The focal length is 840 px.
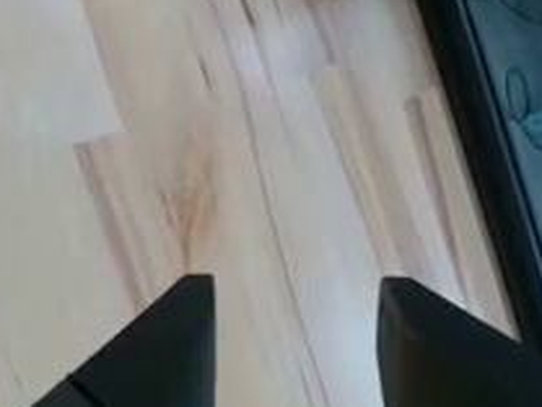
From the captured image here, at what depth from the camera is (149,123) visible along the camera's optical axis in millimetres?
252

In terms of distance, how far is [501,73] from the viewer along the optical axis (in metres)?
2.865

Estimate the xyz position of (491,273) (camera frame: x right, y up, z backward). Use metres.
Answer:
(0.108, -0.034, -0.428)

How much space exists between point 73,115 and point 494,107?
0.259m

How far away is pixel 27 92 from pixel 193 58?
0.071 meters

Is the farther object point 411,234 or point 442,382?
point 411,234

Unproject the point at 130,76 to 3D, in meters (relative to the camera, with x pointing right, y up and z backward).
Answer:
(-0.042, 0.038, -0.249)

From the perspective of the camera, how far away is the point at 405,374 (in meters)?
0.094

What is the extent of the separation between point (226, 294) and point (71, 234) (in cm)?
6.3

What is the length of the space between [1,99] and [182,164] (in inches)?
2.64

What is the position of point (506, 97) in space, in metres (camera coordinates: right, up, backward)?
(0.783, 0.358, -2.863)

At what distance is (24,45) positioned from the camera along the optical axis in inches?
8.59

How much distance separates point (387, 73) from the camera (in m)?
0.382

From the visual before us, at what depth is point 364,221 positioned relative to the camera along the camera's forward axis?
13.42 inches

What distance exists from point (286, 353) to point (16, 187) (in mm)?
115

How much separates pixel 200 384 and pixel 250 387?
0.187 meters

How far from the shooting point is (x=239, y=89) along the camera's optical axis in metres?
0.292

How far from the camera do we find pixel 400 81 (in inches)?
15.36

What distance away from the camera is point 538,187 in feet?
9.567
